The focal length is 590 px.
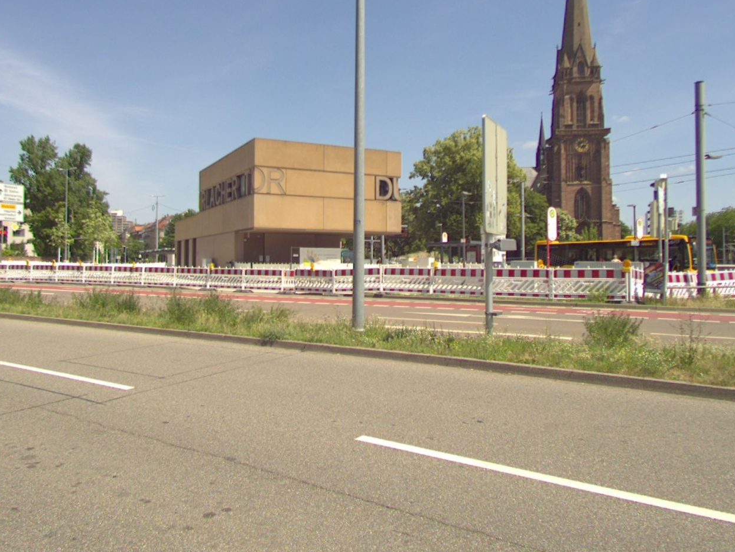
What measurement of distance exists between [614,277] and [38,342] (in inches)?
618

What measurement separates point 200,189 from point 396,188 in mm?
14626

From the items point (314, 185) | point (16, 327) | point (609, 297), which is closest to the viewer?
point (16, 327)

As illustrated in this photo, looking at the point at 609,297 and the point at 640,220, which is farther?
the point at 640,220

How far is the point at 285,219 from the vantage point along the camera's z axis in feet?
103

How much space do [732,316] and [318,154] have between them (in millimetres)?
21435

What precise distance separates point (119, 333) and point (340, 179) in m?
23.2

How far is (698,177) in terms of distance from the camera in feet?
67.1

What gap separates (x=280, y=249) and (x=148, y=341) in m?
25.1

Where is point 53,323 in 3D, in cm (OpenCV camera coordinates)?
(-664, 98, 1191)

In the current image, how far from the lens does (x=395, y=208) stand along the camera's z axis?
114 feet

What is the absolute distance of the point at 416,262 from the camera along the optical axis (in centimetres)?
3279

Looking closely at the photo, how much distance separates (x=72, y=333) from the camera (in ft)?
36.1

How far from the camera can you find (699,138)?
20.4 meters

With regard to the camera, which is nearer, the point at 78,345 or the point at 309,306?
the point at 78,345

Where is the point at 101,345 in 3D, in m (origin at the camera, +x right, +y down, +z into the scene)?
(-4.54, 1.15, 9.70)

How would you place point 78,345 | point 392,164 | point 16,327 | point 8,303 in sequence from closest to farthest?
point 78,345
point 16,327
point 8,303
point 392,164

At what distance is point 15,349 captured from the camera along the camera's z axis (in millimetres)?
9140

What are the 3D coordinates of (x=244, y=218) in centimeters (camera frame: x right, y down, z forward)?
(-683, -308, 3185)

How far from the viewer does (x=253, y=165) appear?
30.4 m

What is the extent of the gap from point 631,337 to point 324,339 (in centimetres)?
444

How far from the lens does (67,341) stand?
9.77m

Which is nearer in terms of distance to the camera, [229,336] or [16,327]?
[229,336]
